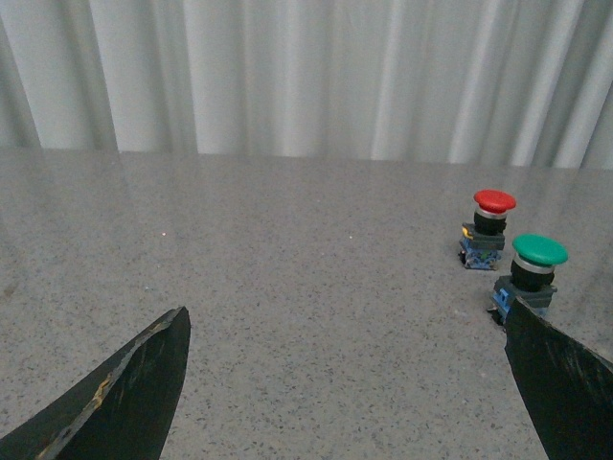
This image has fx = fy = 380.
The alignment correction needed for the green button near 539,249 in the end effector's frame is 165 mm to the right and 80 mm down.
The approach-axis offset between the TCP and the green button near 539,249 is 161 mm.
